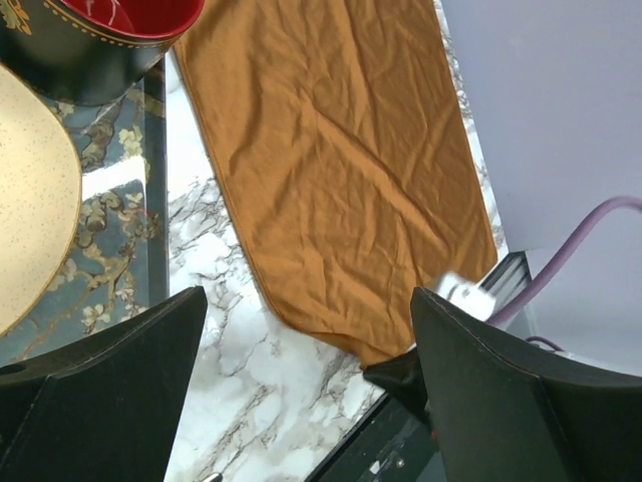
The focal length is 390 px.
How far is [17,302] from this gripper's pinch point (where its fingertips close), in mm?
202

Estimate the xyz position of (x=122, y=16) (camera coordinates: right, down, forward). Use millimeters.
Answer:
(-156, -178, 302)

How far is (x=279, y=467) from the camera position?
389 mm

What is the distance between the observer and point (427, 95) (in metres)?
0.612

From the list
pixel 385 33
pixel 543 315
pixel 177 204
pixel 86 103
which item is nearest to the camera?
pixel 86 103

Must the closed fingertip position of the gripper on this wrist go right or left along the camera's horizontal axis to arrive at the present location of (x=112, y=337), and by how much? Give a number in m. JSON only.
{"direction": "left", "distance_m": 0.044}

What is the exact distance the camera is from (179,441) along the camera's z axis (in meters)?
0.327

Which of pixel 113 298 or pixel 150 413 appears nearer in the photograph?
pixel 150 413

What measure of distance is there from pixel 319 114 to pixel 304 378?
0.296m

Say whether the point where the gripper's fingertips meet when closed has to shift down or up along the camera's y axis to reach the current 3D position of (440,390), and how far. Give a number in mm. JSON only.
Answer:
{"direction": "down", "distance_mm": 24}

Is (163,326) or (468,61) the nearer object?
(163,326)

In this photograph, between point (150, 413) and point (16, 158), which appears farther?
point (16, 158)

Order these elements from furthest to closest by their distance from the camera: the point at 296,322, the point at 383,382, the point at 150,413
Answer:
the point at 296,322, the point at 383,382, the point at 150,413

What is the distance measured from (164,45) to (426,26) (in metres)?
0.525

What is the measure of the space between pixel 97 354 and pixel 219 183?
0.299 metres

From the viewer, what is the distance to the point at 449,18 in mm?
692

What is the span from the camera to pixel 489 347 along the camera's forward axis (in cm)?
8.7

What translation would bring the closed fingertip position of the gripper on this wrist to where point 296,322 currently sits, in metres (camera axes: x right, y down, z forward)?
(-0.022, 0.062, 0.265)

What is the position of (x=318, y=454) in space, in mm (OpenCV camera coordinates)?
(-6, 226, 423)

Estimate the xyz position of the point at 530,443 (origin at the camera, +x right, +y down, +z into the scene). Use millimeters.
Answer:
(35, 33, 66)

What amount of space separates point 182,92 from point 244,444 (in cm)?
32.7

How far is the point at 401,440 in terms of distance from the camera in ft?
1.684

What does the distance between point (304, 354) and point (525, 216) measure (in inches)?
21.69

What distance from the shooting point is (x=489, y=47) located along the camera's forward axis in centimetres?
67.3

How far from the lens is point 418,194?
0.577m

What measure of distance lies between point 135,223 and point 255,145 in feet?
0.472

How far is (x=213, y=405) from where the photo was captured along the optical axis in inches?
13.71
